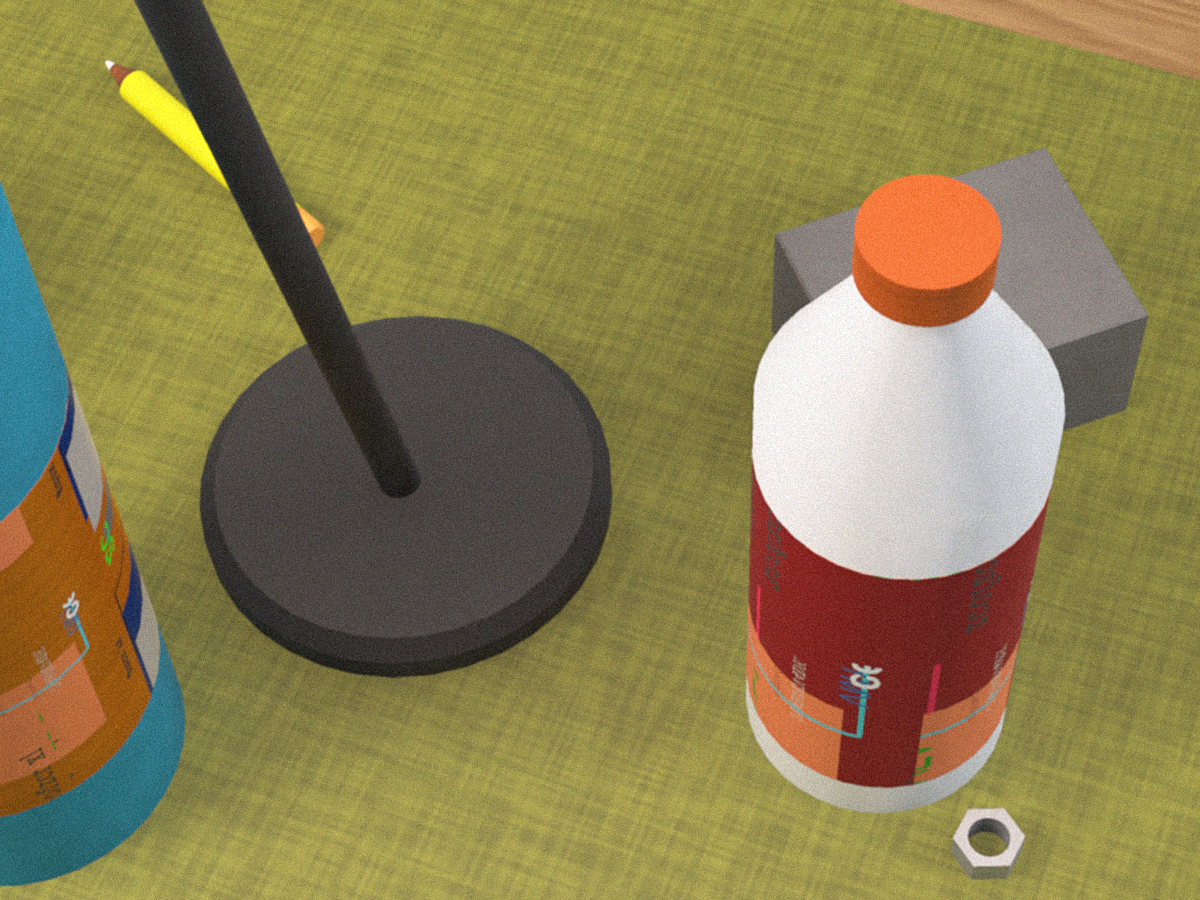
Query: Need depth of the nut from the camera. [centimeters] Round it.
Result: 67 centimeters
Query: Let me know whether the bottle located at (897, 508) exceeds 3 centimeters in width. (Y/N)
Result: Y
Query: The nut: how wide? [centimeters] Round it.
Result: 2 centimeters
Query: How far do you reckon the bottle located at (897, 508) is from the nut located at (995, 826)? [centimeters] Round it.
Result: 15 centimeters
